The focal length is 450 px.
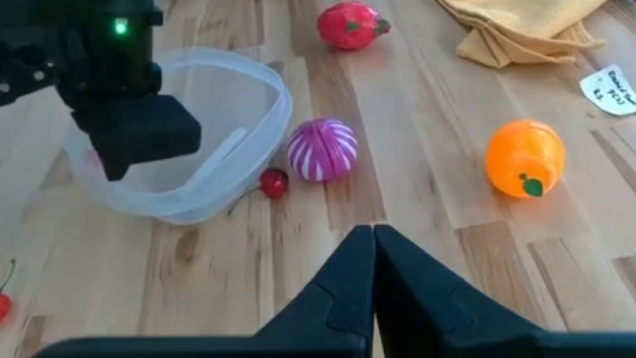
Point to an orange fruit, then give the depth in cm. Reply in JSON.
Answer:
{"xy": [525, 158], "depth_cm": 30.1}

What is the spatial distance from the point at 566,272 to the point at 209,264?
24.5cm

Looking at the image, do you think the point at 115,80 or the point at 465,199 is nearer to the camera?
the point at 115,80

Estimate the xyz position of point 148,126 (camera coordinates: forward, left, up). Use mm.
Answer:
(256, 96, 30)

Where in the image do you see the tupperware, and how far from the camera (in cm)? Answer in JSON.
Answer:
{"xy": [247, 104], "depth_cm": 32.2}

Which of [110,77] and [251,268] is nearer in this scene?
[110,77]

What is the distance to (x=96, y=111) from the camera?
26.0 centimetres

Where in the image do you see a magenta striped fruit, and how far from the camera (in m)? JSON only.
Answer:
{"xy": [322, 148], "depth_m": 0.349}

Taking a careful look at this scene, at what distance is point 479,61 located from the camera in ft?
1.43

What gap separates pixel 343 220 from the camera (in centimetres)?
33.9

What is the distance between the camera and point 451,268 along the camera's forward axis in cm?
29.9

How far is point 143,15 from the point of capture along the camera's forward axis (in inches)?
10.14

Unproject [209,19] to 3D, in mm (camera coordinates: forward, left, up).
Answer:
(573, 140, 205)

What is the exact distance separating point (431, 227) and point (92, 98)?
0.778ft

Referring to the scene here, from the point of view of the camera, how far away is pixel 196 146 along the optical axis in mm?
266

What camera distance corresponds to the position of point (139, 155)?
0.26 m

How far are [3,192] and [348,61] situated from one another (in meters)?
0.35

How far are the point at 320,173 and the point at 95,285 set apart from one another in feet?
0.61

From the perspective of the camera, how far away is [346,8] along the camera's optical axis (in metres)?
0.46
